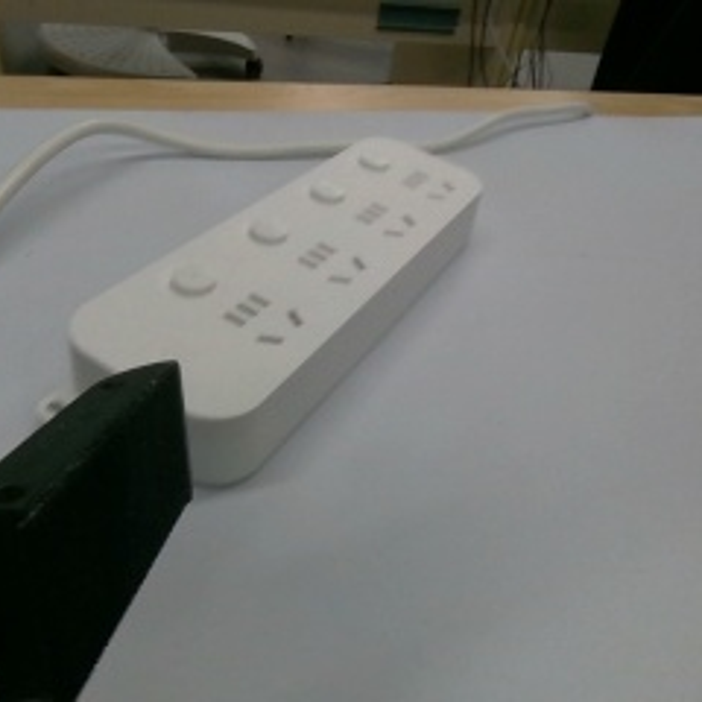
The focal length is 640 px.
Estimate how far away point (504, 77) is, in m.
1.675
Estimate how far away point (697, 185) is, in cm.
44.1
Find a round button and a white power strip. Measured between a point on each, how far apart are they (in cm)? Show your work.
Round button: pixel (191, 282), depth ≈ 21.0 cm
White power strip: pixel (276, 296), depth ≈ 21.7 cm
Offset across the image ≈ 2.7 cm
Depth offset = 21.7 - 21.0 = 0.7 cm
Total distance = √(offset across the image² + depth offset²) = √(2.7² + 0.7²) = 2.8 cm
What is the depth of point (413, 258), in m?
0.255
